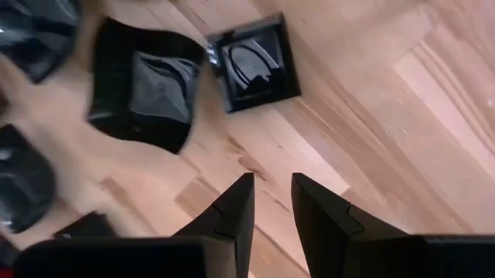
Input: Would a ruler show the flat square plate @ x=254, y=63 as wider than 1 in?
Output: Yes.
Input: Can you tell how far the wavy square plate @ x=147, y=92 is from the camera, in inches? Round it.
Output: ~8 in.
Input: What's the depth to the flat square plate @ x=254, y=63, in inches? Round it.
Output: ~8 in.
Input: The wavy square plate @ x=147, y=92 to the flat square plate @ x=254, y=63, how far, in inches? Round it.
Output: ~4 in.
